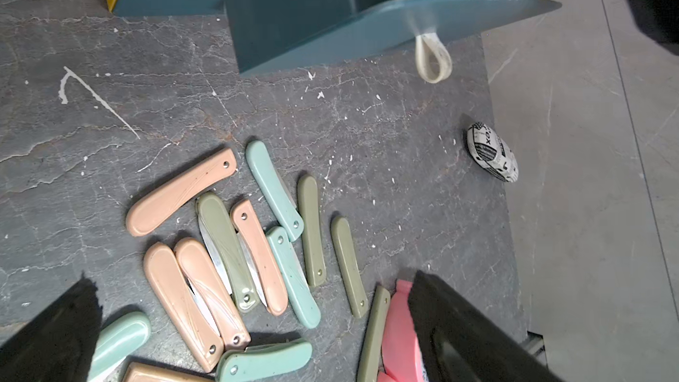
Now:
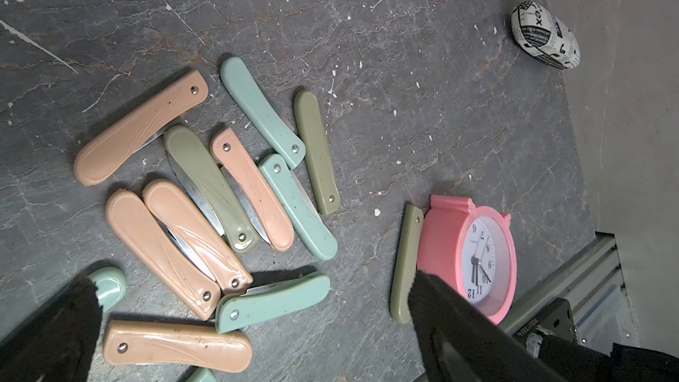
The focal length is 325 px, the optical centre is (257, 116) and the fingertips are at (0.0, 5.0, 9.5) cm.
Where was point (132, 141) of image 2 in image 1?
[174, 202]
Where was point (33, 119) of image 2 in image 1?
[100, 172]
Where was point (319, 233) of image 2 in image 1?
[307, 302]
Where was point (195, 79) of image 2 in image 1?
[228, 155]
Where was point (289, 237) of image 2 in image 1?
[283, 303]
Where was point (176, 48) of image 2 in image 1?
[215, 127]
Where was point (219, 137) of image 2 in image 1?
[239, 207]
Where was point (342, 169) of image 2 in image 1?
[329, 246]
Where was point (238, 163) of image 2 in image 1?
[251, 231]
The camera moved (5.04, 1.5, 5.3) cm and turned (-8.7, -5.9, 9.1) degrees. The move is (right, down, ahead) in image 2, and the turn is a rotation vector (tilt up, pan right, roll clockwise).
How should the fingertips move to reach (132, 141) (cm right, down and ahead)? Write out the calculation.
In image 1: (174, 202)
Lens distortion: small
With the camera's turn undone = (174, 202) rotated by (8.7, 5.9, -9.1) degrees = (221, 159)
Parallax in x = 221 − 132 = 89 px
Pixels from centre = 221 − 257 = -36 px
Depth = (focal length × move right − pixels from centre × move ahead) / parallax = (325 × 5.04 − (-36) × 5.3) / 89 = (1638 − (-190.8)) / 89 = 1828.8 / 89 = 20.5 cm
Right of the camera = (x − centre x) × depth / focal length = (132 − 257) × 20.5 / 325 = -7.9 cm
Down from the camera = (y − centre y) × depth / focal length = (141 − 116) × 20.5 / 325 = 1.6 cm
From the fingertips = (right, down, depth) − fingertips = (-7.9, 1.6, 20.5) − (0.0, 5.0, 9.5) = (-7.9, -3.4, 11.0) cm
Between the fingers? no
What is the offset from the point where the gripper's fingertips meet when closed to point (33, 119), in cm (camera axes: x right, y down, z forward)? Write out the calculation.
In image 1: (100, 172)
Lens distortion: small
With the camera's turn undone = (100, 172) rotated by (8.7, 5.9, -9.1) degrees = (148, 141)
Parallax in x = 148 − 33 = 115 px
Pixels from centre = 148 − 257 = -109 px
Depth = (focal length × move right − pixels from centre × move ahead) / parallax = (325 × 5.04 − (-109) × 5.3) / 115 = (1638 − (-577.7)) / 115 = 2215.7 / 115 = 19.3 cm
Right of the camera = (x − centre x) × depth / focal length = (33 − 257) × 19.3 / 325 = -13.3 cm
Down from the camera = (y − centre y) × depth / focal length = (119 − 116) × 19.3 / 325 = 0.2 cm
From the fingertips = (right, down, depth) − fingertips = (-13.3, 0.2, 19.3) − (0.0, 5.0, 9.5) = (-13.3, -4.8, 9.8) cm
Between the fingers? no
